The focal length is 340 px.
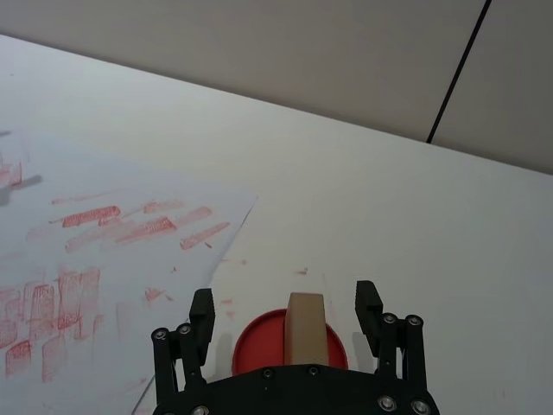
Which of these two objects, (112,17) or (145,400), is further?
(112,17)

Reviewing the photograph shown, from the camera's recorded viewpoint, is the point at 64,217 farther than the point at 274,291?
Yes

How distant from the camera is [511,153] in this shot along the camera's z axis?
0.381m

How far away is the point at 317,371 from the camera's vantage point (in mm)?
110

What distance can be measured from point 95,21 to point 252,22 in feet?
0.738

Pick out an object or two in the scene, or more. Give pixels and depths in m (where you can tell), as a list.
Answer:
- stamp (304,324)
- white table (415,225): 0.297 m

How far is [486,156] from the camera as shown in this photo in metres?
0.392

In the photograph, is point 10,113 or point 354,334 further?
point 10,113

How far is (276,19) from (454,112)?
0.225 metres

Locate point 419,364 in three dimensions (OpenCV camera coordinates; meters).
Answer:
(0.056, 0.062, 0.133)

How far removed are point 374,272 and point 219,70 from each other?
1.056ft

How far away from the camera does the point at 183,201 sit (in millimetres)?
290

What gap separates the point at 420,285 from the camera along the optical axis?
0.825 feet

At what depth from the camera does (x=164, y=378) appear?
128mm

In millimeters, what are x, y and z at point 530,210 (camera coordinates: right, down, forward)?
(246, 3, 327)

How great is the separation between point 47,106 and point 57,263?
0.741 ft

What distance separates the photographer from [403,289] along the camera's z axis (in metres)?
0.248

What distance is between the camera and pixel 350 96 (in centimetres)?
40.1
